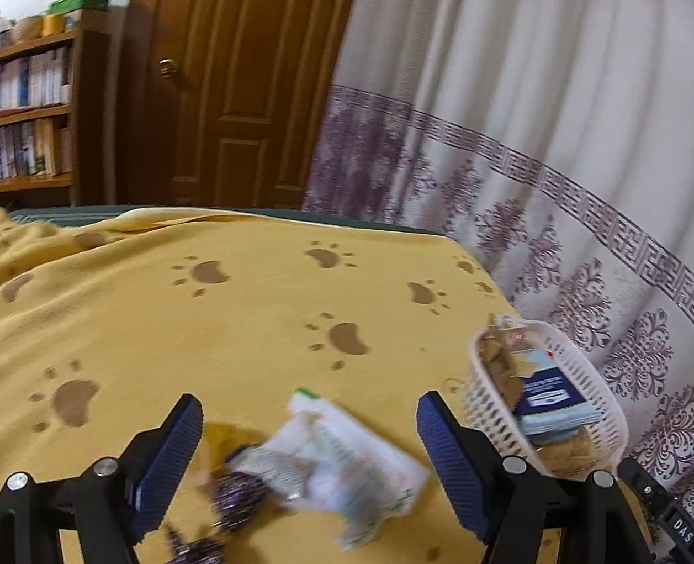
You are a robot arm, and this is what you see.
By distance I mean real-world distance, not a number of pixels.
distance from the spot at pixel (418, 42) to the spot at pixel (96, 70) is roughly 103.8cm
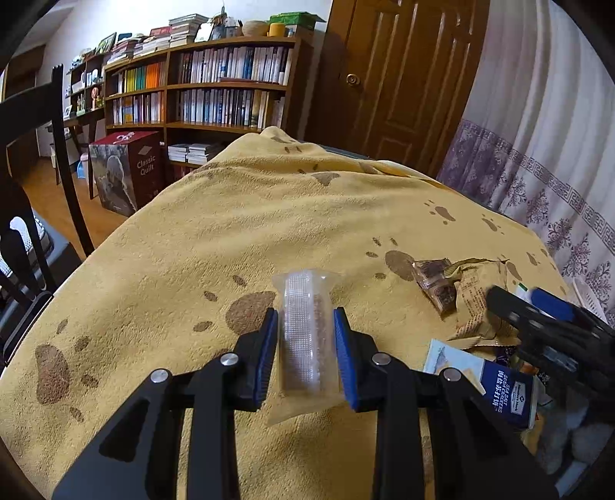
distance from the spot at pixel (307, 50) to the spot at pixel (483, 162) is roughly 99.6cm
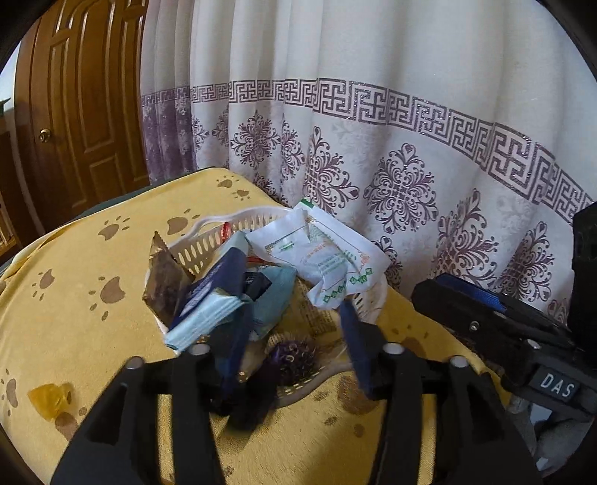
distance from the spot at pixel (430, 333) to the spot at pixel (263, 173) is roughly 49.5cm
